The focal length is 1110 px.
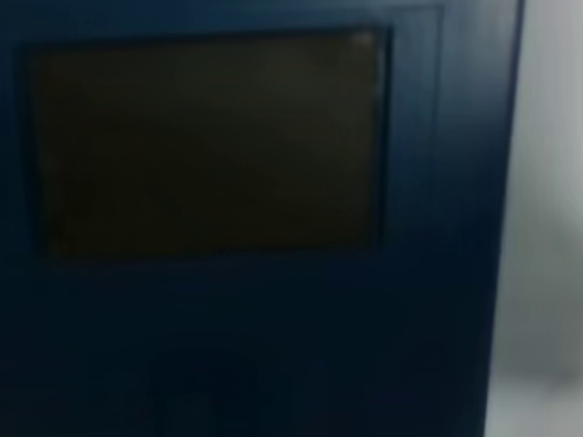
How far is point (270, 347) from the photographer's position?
0.359 feet

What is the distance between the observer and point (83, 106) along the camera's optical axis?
0.098 m

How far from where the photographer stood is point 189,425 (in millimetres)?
112

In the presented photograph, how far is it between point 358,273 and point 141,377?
0.079 feet

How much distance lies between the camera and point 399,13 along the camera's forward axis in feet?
0.321

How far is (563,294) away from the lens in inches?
5.73

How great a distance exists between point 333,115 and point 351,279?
0.054ft

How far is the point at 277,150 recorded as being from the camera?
0.102 meters

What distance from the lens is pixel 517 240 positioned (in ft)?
0.465

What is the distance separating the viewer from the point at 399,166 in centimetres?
10.3

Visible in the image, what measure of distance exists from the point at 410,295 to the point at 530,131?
0.037 meters

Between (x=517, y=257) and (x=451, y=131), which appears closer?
(x=451, y=131)

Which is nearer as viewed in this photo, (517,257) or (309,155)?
(309,155)

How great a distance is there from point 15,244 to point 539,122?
0.066 metres

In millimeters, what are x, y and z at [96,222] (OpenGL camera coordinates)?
(-18, 0, -103)

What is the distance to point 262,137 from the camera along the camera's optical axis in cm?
10.1

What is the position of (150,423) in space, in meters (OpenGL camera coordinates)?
(-0.014, -0.021, -0.112)

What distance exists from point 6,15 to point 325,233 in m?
0.035

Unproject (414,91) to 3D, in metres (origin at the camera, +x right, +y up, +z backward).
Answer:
(0.011, 0.011, -0.101)

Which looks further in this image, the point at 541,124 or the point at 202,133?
the point at 541,124

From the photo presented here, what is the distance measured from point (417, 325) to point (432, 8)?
0.031 meters
